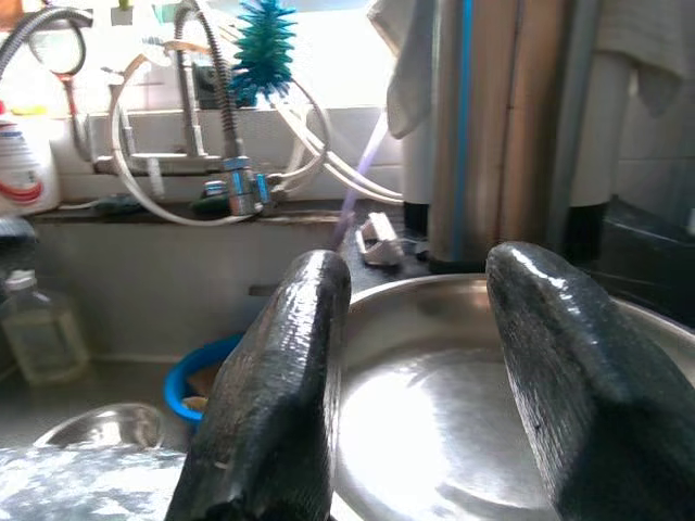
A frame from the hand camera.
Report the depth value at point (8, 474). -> 155 mm
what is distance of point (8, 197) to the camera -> 583 mm
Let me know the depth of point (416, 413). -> 202 mm
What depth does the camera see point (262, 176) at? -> 390 mm
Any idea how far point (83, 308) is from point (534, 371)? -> 694 mm
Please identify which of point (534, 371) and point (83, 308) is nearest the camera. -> Point (534, 371)
